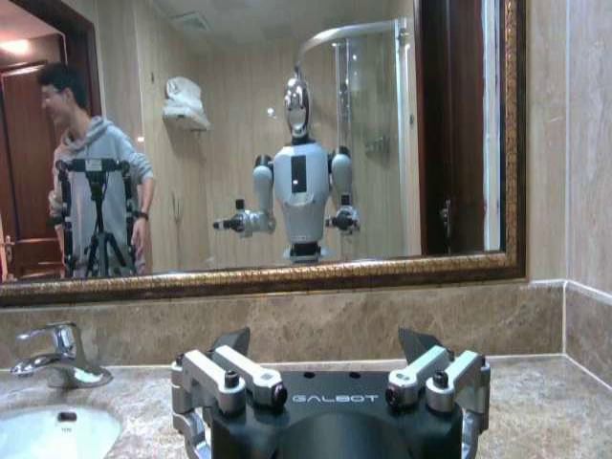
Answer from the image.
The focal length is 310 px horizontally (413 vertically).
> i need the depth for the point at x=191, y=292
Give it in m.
About 0.768 m.
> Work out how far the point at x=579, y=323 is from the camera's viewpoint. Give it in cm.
About 63.1 cm.
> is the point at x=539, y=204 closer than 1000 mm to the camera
Yes.
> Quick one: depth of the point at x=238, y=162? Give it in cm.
About 250.0 cm.
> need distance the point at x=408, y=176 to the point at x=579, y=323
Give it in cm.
About 131.0 cm.
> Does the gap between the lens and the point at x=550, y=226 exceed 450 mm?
Yes.
